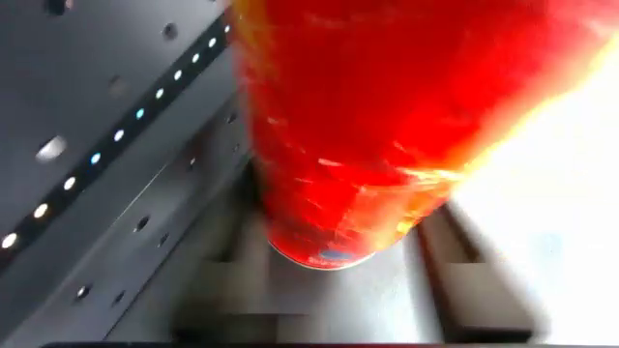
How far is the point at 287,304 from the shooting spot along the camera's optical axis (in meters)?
0.13

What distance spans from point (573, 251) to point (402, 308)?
100 mm

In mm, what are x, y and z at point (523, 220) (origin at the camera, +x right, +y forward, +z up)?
(116, 165, -22)

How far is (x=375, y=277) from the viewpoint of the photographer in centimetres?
14.3

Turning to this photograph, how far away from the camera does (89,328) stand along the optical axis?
10.8 centimetres

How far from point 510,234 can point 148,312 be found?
0.17 metres

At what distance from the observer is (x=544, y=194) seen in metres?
0.17

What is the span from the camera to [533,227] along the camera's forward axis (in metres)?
0.16

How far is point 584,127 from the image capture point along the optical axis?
0.666 feet

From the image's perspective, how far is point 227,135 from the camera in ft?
0.45

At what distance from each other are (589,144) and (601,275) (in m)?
0.09

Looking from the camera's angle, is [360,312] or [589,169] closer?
[360,312]

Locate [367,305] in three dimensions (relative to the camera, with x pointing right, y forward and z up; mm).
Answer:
(26, 137, -55)

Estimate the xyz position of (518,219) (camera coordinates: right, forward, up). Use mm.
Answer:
(113, 165, -21)

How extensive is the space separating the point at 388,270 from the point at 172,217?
0.10 meters

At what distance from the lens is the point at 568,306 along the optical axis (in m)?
0.15

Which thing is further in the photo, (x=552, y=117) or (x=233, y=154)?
(x=552, y=117)

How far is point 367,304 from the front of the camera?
5.40 inches

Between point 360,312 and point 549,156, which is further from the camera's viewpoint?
point 549,156

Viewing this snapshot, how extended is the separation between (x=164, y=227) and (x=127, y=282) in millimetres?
24
